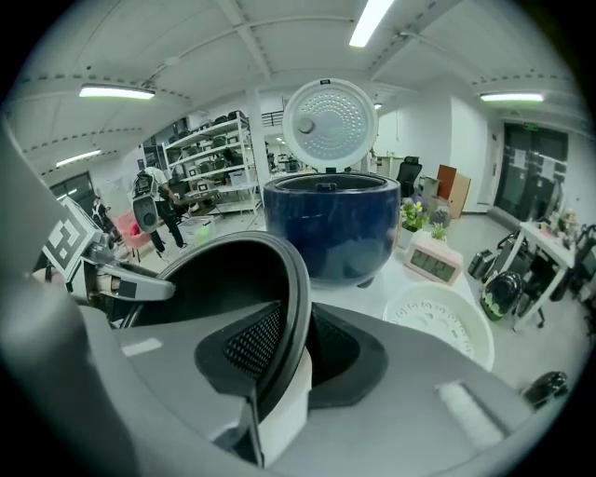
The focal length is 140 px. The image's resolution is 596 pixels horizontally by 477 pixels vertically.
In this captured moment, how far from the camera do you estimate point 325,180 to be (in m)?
0.367

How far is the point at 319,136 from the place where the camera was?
362 millimetres

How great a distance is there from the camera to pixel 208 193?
9.008 feet

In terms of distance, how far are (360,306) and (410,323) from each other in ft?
0.338

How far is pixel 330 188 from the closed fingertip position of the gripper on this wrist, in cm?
14.2

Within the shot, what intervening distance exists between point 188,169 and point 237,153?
4.635 ft

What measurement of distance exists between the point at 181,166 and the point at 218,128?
1512mm

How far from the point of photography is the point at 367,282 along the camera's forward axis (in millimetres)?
284

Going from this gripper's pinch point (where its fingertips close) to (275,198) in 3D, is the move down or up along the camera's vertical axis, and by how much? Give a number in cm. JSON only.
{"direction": "up", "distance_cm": 11.0}

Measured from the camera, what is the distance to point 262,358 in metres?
0.072

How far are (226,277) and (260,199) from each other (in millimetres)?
3369

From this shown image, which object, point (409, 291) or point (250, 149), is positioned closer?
point (409, 291)

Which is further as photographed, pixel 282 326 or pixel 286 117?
pixel 286 117

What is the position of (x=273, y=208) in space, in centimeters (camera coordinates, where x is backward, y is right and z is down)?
(-22.9, -3.6, -4.4)

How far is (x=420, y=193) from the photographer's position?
7.472 ft

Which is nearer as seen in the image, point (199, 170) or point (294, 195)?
point (294, 195)

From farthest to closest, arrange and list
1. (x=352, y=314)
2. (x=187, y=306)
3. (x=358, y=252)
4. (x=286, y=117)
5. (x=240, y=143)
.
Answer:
1. (x=240, y=143)
2. (x=286, y=117)
3. (x=358, y=252)
4. (x=187, y=306)
5. (x=352, y=314)

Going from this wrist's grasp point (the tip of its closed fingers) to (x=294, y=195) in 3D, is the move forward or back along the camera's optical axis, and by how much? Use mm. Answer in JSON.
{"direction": "forward", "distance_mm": 86}

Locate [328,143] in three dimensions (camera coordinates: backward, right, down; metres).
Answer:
(-0.366, 0.098, -0.267)

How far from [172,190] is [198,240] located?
5.323 ft

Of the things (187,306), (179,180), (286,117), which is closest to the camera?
(187,306)

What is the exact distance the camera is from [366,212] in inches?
7.09

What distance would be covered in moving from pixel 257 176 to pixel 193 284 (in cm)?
326.6

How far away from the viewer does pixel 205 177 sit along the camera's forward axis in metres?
2.879

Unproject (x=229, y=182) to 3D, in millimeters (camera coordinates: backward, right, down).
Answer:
(-2871, -1464, -1175)

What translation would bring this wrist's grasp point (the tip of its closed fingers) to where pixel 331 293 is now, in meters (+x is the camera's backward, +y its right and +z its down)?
(-0.183, 0.086, 0.077)

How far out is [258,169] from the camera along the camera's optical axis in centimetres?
294.6
